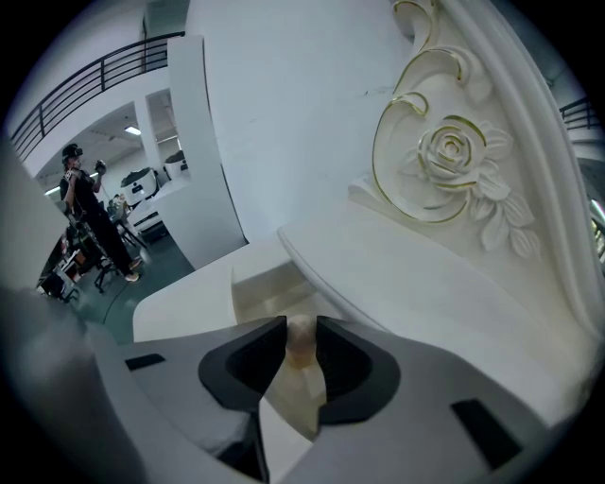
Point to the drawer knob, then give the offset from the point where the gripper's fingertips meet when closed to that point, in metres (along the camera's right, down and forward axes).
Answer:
[301,348], offset (0.006, 0.031, -0.008)

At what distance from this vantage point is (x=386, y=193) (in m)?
0.153

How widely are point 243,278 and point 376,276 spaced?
0.426 feet

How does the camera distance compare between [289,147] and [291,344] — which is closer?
[291,344]

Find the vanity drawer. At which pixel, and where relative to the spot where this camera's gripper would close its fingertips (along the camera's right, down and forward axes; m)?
(258,285), offset (-0.044, -0.005, 0.050)

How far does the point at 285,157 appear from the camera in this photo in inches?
13.12

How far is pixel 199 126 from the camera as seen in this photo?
0.686m

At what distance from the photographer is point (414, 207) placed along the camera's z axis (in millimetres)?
133

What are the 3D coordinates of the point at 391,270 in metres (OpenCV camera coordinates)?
(0.081, 0.025, 0.116)

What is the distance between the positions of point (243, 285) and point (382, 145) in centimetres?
22.1

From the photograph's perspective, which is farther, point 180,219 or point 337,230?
point 180,219

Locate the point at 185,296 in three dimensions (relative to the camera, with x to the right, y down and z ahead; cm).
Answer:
(-20.6, 9.3, 19.9)

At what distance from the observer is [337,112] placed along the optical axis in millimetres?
178

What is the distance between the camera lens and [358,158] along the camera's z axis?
0.197 metres

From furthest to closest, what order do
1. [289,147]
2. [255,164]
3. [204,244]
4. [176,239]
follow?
[204,244] > [176,239] > [255,164] > [289,147]

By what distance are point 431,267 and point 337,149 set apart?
0.225 metres

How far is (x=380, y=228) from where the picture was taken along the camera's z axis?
0.502 ft

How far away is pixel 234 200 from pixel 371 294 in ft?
3.992

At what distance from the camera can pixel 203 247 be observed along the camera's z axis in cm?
116.0
